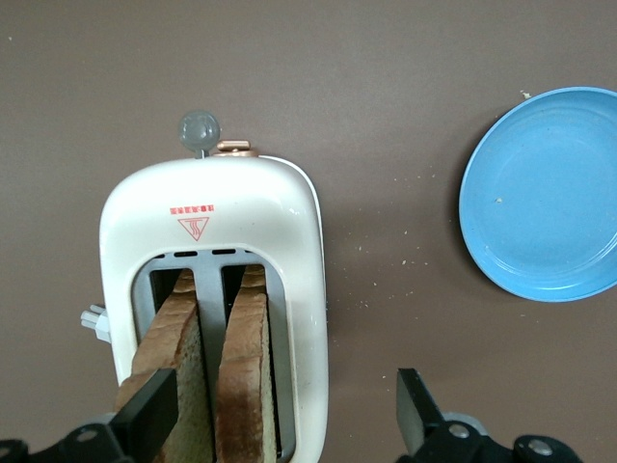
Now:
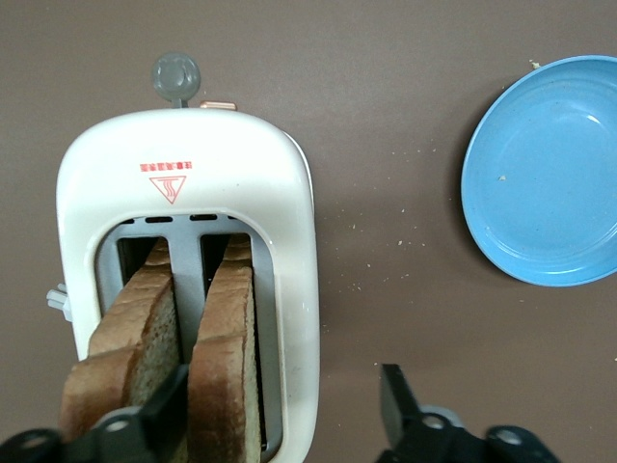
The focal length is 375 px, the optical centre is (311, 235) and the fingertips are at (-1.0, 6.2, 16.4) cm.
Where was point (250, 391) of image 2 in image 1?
[266, 403]
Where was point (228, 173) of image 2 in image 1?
[245, 213]
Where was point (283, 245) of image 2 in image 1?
[293, 274]
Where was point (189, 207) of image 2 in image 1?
[211, 243]
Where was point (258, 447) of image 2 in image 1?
[274, 453]
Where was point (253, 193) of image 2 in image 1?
[266, 230]
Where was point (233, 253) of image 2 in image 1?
[250, 280]
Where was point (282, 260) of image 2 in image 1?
[293, 288]
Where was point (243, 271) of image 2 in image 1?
[259, 298]
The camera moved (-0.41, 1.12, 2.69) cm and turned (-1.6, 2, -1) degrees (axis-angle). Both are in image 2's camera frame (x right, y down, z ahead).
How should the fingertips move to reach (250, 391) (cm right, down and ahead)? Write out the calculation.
Match in image 1: (266, 403)
Lens distortion: small
Corrected for the turn = (266, 403) rotated by (1.6, -2, 1) degrees = (250, 390)
Shift in y = 390 − 391 = -1 px, too small to triangulate
Depth by eye ≈ 15.1 cm
Right of the camera = (x − centre x) × depth ÷ focal length = (250 − 311) × 15.1 ÷ 375 = -2.5 cm
Down from the camera = (y − centre y) × depth ÷ focal length = (391 − 235) × 15.1 ÷ 375 = 6.3 cm
From the fingertips = (right, down, depth) − fingertips = (-2.5, 6.3, 15.1) − (-1.0, 6.2, 16.4) = (-1.5, 0.1, -1.3) cm
If I closed now, would that point be between the fingertips? yes
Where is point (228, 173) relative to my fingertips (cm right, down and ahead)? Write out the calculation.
Match in image 1: (245, 213)
Lens distortion: small
Corrected for the turn = (245, 213) rotated by (1.6, -2, 1) degrees = (232, 201)
Shift in y = 201 − 173 = 28 px
Pixels from centre = 201 − 235 = -34 px
Depth = (focal length × move down − pixels from centre × move ahead) ÷ shift = (375 × 1.12 − (-34) × 2.69) ÷ 28 = (420 − (-91.46)) ÷ 28 = 511.46 ÷ 28 = 18.3 cm
Right of the camera = (x − centre x) × depth ÷ focal length = (228 − 311) × 18.3 ÷ 375 = -4.1 cm
Down from the camera = (y − centre y) × depth ÷ focal length = (173 − 235) × 18.3 ÷ 375 = -3.0 cm
From the fingertips = (right, down, depth) − fingertips = (-4.1, -3.0, 18.3) − (-1.0, 6.2, 16.4) = (-3.1, -9.2, 1.9) cm
If I closed now, would that point be between the fingertips? no
